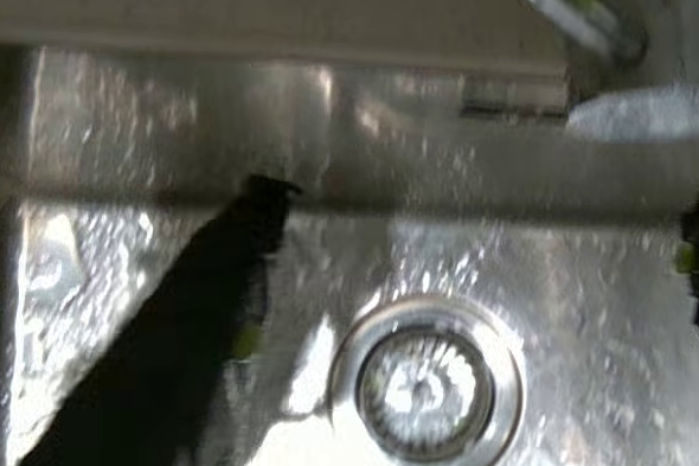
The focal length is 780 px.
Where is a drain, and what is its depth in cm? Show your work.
Position in the image: (427, 389)
Endpoints: (331, 393), (520, 393)
Apparent size = 520 - 331 = 189 px
Physical size ≈ 11.4 cm
Distance = focal length · physical size / apparent size = 780 · 11.4 / 189 = 47.0 cm
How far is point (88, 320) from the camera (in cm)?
41.7
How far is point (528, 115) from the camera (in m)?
0.305
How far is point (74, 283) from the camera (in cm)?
41.5
